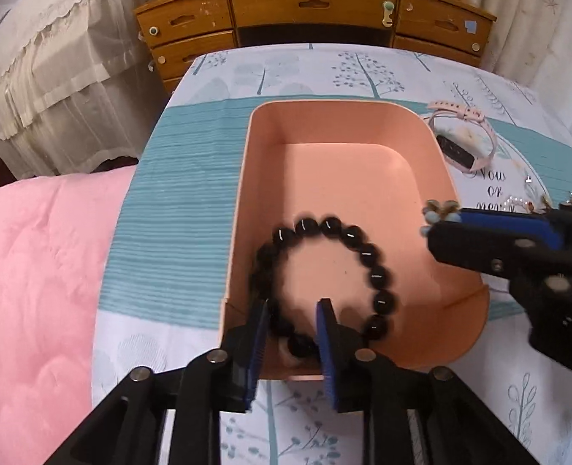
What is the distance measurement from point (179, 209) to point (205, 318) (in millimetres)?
89

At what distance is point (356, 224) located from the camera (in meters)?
0.169

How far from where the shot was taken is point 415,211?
0.169 meters

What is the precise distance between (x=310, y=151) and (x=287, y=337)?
139 mm

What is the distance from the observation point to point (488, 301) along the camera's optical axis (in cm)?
9.3

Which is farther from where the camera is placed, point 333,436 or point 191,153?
point 191,153

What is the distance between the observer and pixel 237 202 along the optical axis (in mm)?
135

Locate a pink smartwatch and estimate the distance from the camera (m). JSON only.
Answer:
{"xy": [464, 148], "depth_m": 0.201}

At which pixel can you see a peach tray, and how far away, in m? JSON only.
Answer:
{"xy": [430, 156], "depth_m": 0.150}

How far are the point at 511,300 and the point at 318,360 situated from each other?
0.154 m

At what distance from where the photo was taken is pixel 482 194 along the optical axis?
17.7 centimetres

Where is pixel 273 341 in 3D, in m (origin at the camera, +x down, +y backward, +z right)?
(0.063, -0.141, -0.007)

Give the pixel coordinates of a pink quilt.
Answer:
(29,266)

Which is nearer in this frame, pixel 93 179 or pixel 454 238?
pixel 454 238

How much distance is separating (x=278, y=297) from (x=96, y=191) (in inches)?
17.35

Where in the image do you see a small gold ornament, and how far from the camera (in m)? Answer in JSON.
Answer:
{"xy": [445, 210], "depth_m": 0.103}

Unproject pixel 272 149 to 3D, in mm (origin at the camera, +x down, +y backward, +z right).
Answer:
(-66, -200, -11)

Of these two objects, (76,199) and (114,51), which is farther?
(114,51)

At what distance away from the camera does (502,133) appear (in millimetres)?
211

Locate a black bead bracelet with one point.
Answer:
(378, 274)

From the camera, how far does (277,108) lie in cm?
17.3

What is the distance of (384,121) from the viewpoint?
174mm
